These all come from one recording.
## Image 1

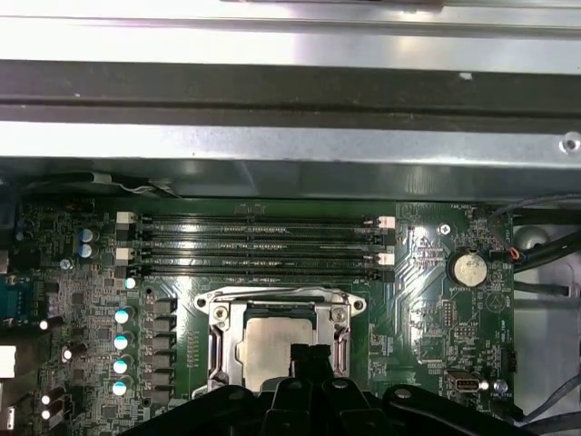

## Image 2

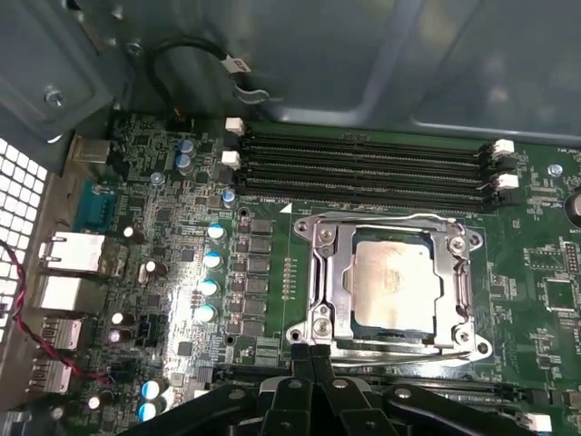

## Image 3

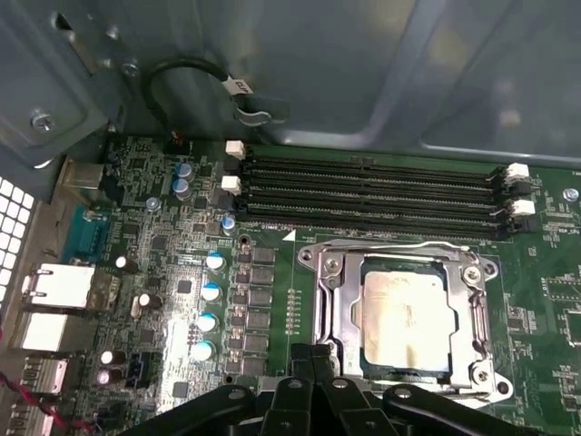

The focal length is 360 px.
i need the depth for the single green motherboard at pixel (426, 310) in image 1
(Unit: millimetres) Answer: Approximately 217 millimetres.
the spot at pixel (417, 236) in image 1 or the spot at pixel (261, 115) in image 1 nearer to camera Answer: The spot at pixel (261, 115) in image 1.
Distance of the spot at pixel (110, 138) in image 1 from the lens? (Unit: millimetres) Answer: Approximately 69 millimetres.
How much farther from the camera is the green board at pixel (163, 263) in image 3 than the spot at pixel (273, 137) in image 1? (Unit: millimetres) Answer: 109 millimetres.
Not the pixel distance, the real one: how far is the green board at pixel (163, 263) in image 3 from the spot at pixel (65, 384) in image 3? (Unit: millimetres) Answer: Approximately 64 millimetres.
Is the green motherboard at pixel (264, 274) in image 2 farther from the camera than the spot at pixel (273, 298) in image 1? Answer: No.
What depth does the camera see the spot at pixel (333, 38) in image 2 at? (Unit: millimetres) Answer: Approximately 154 millimetres.
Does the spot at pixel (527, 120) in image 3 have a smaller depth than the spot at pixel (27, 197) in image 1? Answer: Yes.
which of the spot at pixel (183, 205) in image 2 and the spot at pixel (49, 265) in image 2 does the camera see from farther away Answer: The spot at pixel (183, 205) in image 2.
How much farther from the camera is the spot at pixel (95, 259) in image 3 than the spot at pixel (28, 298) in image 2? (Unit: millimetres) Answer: 26 millimetres.
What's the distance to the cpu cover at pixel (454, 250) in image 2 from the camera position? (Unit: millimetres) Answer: Approximately 186 millimetres.
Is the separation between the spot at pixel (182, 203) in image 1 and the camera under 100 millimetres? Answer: No.
